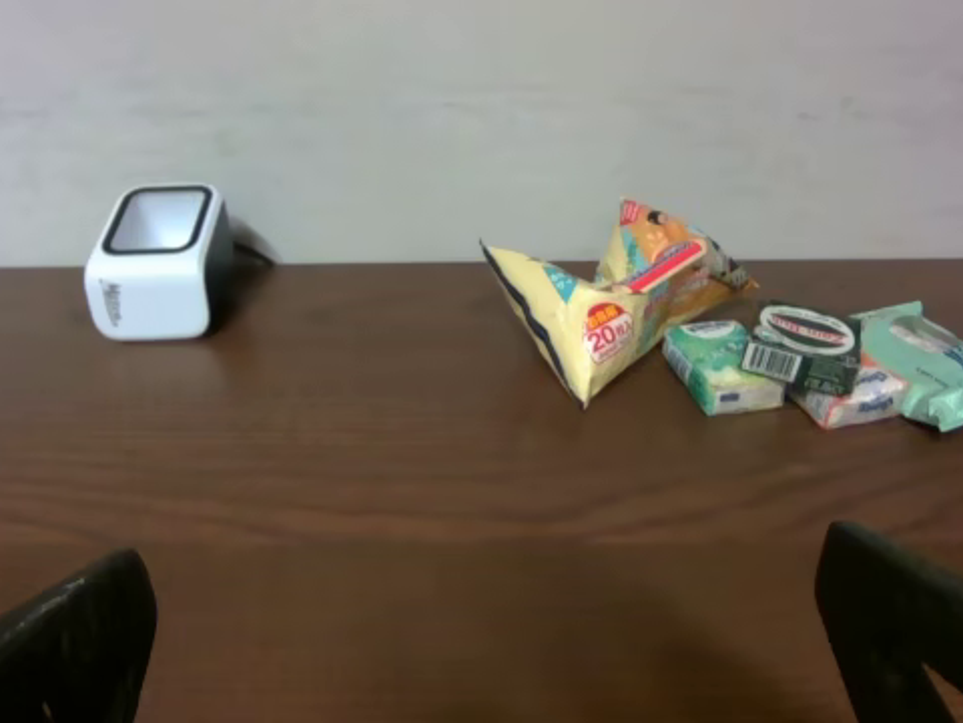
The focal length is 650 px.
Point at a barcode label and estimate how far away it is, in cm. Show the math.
Pixel: (771, 362)
Edge pixels: (744, 356), (796, 369)
Size in the image = sqrt((796 - 744)^2 + (369 - 356)^2) = 54 px
Real size: about 3.1 cm
Depth = focal length * real size / size in the image = 650 * 3.1 / 54 = 37.3 cm
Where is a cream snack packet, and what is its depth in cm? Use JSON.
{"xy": [598, 322], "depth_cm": 41.3}
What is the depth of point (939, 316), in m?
0.514
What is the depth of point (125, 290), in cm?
46.1
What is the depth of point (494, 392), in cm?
43.5
